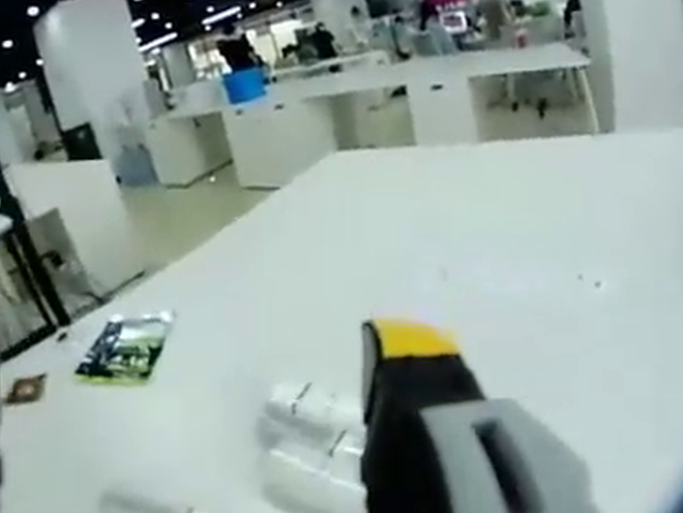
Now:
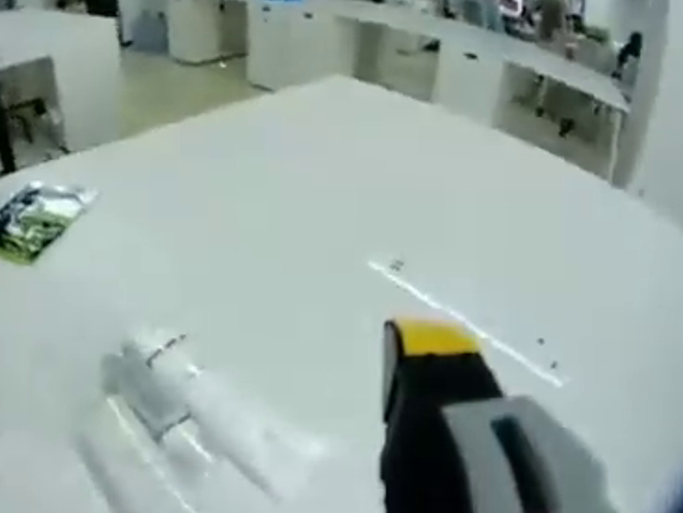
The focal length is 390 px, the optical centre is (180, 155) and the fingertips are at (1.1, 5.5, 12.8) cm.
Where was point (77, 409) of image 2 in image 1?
[248, 469]
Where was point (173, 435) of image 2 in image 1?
[338, 450]
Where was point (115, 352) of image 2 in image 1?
[261, 415]
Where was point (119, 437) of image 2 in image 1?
[296, 471]
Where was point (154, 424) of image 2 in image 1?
[323, 446]
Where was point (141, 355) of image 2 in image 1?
[284, 409]
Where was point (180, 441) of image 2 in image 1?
[343, 452]
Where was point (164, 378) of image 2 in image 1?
[312, 415]
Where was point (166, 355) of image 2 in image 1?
[305, 400]
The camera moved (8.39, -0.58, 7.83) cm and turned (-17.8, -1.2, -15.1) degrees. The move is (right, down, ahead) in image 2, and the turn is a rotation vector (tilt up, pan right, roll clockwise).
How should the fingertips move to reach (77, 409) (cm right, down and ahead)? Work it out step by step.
In image 1: (248, 469)
Lens distortion: too large to triangulate
Depth by eye: about 24.8 cm
Right of the camera: about -8.1 cm
Down from the camera: about 19.8 cm
Offset = (right, down, depth) - fingertips = (-8.1, 19.8, 24.8) - (1.1, 5.5, 12.8) = (-9.2, 14.3, 12.0) cm
Between the fingers? no
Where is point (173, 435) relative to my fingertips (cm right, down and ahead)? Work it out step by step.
In image 1: (338, 450)
Lens distortion: too large to triangulate
Depth by eye: about 21.0 cm
Right of the camera: about -0.5 cm
Down from the camera: about 18.7 cm
Offset = (right, down, depth) - fingertips = (-0.5, 18.7, 21.0) - (1.1, 5.5, 12.8) = (-1.6, 13.2, 8.2) cm
Between the fingers? no
